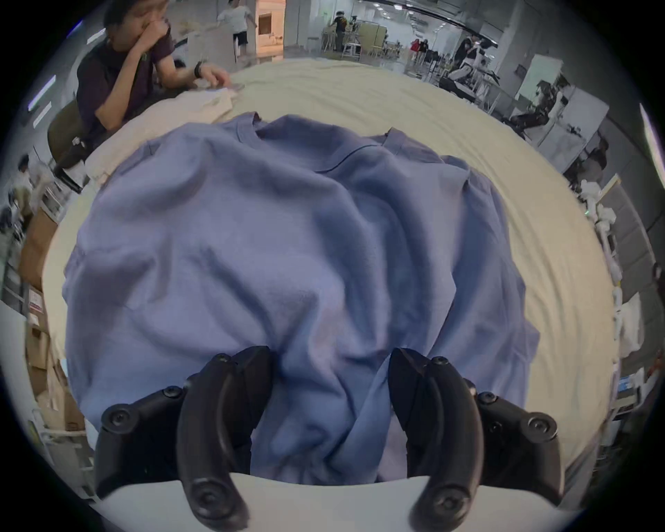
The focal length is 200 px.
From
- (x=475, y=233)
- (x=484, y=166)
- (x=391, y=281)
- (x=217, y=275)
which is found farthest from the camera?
(x=484, y=166)

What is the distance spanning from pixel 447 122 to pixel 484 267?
299 mm

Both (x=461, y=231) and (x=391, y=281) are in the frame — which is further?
(x=461, y=231)

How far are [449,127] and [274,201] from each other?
337 millimetres

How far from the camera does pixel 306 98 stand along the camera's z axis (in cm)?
23.0

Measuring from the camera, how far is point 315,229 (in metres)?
0.155

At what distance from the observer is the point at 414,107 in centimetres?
26.9

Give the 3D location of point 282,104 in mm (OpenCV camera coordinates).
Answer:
(-74, -240, 218)

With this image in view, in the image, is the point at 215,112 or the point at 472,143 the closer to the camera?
the point at 215,112

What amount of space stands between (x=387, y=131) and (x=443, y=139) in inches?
3.96

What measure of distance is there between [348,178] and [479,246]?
0.159 m

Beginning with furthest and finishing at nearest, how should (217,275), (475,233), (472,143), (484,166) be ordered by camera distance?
(472,143) → (484,166) → (475,233) → (217,275)

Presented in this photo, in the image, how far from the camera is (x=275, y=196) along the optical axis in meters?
0.156

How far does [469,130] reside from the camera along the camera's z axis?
0.903ft

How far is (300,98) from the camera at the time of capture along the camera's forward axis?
9.03 inches

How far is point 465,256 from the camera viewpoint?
0.585 feet

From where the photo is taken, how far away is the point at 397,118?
0.229 metres

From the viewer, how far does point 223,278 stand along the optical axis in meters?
0.131

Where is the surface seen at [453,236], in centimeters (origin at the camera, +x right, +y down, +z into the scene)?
(12.6, -3.2, 18.0)

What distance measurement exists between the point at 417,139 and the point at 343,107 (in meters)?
0.118

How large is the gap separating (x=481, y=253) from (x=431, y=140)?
169 mm

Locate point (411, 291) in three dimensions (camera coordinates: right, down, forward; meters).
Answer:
(0.062, 0.020, 0.146)
